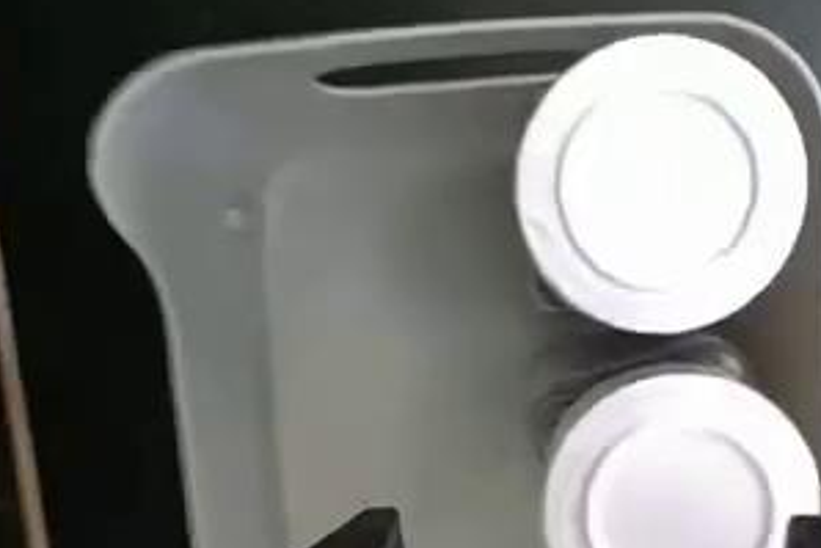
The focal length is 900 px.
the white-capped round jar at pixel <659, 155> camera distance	141 millimetres
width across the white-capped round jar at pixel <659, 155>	47 millimetres
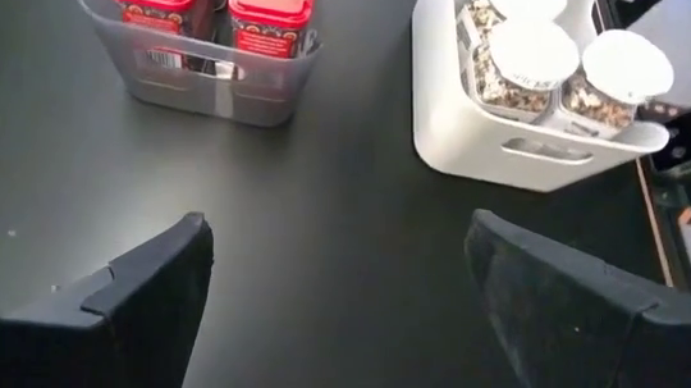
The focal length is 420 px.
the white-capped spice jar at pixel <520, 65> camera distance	221 millimetres
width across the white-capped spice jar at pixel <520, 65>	46 millimetres
